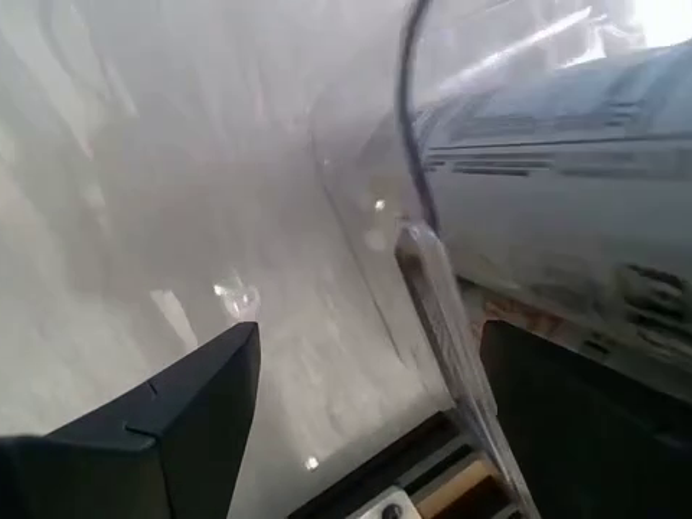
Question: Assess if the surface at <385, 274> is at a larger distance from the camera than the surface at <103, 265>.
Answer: Yes.

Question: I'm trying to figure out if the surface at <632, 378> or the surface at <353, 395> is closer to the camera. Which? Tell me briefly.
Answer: It looks like the surface at <632, 378> is nearer.

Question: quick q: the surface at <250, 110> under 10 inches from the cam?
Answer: Yes.

